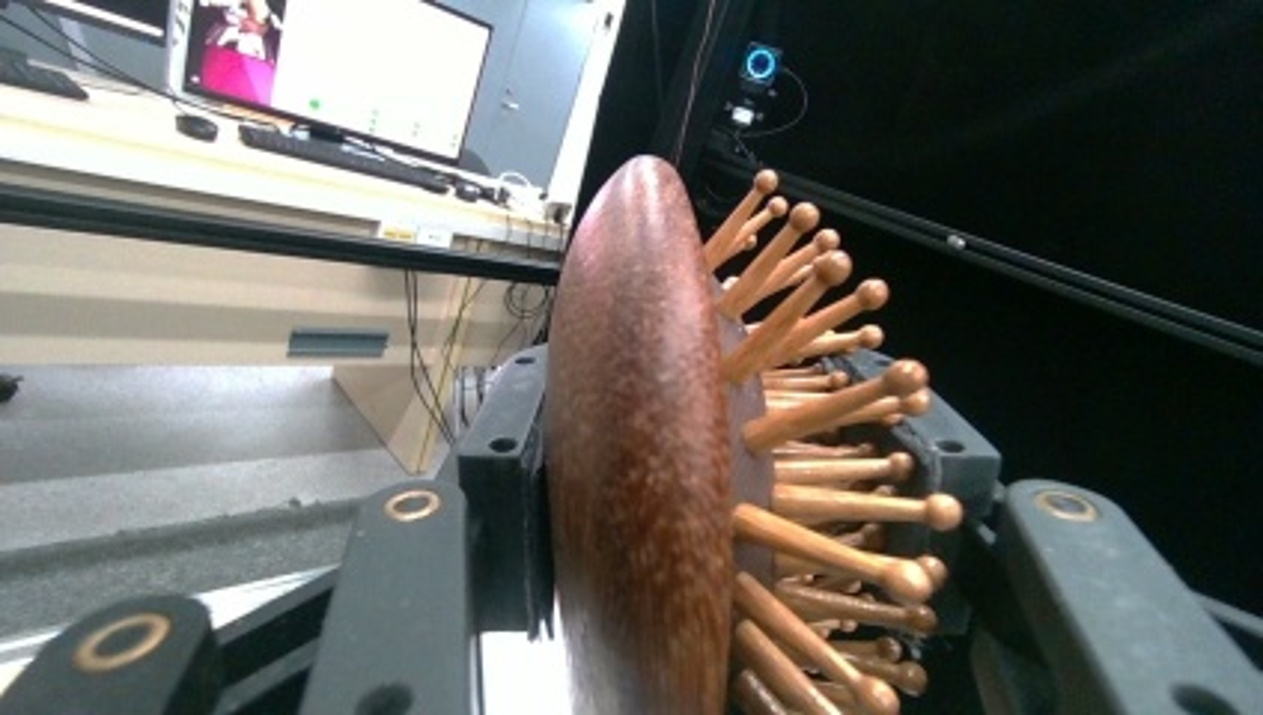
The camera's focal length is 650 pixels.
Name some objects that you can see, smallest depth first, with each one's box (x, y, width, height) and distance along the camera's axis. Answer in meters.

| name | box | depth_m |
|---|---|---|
| wooden desk | [0, 86, 569, 385] | 0.990 |
| black computer mouse | [176, 113, 41, 30] | 1.211 |
| black keyboard | [238, 125, 212, 69] | 1.392 |
| computer monitor | [170, 0, 321, 164] | 1.548 |

